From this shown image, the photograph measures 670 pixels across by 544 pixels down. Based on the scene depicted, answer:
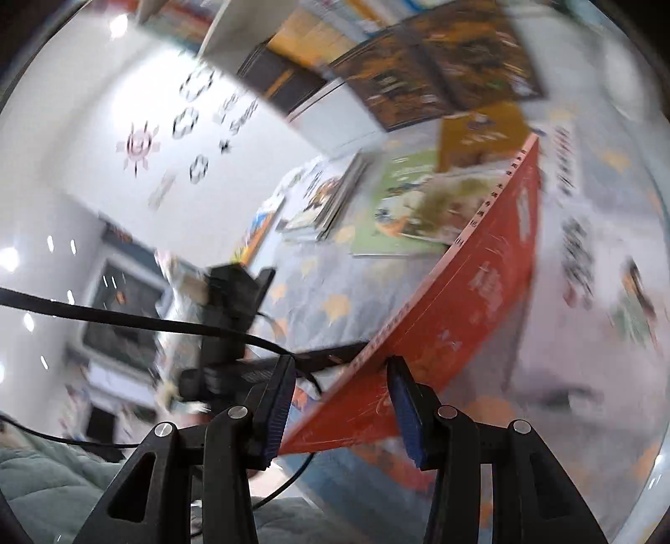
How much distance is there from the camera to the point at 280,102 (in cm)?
59.4

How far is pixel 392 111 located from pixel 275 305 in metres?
0.51

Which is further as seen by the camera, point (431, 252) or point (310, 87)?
point (310, 87)

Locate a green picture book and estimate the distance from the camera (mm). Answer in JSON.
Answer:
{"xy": [402, 201], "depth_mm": 397}

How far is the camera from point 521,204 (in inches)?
5.19

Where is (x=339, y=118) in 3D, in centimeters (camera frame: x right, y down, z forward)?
(0.3, -48.0, 57.8)

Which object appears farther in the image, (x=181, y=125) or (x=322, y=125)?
(x=181, y=125)

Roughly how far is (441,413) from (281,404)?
0.06m

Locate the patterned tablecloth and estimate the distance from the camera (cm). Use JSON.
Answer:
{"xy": [335, 301], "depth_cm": 40.4}

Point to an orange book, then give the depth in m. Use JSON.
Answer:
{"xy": [482, 134], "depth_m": 0.314}

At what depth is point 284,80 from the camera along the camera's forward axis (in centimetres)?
50.5

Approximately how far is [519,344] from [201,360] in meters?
0.28

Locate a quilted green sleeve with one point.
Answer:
[50, 481]

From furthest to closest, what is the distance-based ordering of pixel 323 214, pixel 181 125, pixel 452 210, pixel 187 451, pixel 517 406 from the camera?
pixel 181 125
pixel 323 214
pixel 452 210
pixel 517 406
pixel 187 451

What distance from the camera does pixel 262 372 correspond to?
0.608ft

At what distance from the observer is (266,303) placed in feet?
1.83

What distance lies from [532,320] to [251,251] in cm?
75.4

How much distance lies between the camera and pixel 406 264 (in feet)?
1.11

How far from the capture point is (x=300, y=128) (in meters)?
0.67

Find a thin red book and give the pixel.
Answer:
(473, 301)

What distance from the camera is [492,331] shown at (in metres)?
0.22

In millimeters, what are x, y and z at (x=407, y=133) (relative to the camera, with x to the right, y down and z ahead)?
(157, -373, 490)
